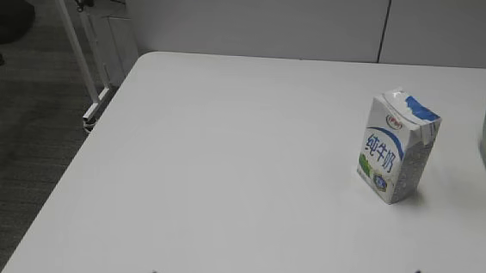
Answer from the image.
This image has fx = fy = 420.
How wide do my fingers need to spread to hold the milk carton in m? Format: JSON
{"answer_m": 0.072}

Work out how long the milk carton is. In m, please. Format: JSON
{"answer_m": 0.113}

